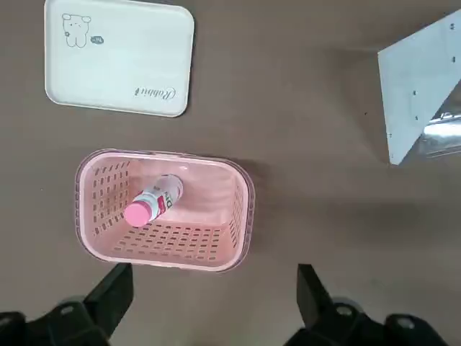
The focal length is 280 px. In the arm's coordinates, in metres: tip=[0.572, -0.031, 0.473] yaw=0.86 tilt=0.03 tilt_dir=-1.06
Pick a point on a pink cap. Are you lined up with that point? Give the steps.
Pink cap: at (138, 213)
Spot straight below the gripper: (233, 167)
Offset right in the image ≈ -0.144 m
Offset up in the image ≈ -0.046 m
Image right, in the arm's axes = (cos(yaw), sin(yaw)) = (cos(0.86), sin(0.86)) = (0.652, 0.758)
Image up, in the arm's axes = (-sin(yaw), cos(yaw)) = (-0.758, 0.652)
Move = offset right × image right + offset up × image up = -0.144 × (0.652, 0.758) + (-0.046) × (-0.758, 0.652) = (-0.059, -0.139) m
Target = tip + move = (0.572, -0.031) + (-0.059, -0.139) = (0.513, -0.170) m
Length of the move = √((-0.059)² + (-0.139)²) = 0.151 m
Lined up (within 0.02 m)? 0.151 ≥ 0.02, so no
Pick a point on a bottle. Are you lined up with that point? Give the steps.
Bottle: at (157, 198)
Spot straight below the gripper: (233, 167)
Offset right in the image ≈ -0.127 m
Offset up in the image ≈ -0.034 m
Image right, in the arm's axes = (cos(yaw), sin(yaw)) = (cos(0.86), sin(0.86)) = (0.652, 0.758)
Image up, in the arm's axes = (-sin(yaw), cos(yaw)) = (-0.758, 0.652)
Move = offset right × image right + offset up × image up = -0.127 × (0.652, 0.758) + (-0.034) × (-0.758, 0.652) = (-0.057, -0.118) m
Target = tip + move = (0.572, -0.031) + (-0.057, -0.118) = (0.515, -0.149) m
Length of the move = √((-0.057)² + (-0.118)²) = 0.131 m
Lined up (within 0.02 m)? 0.131 ≥ 0.02, so no
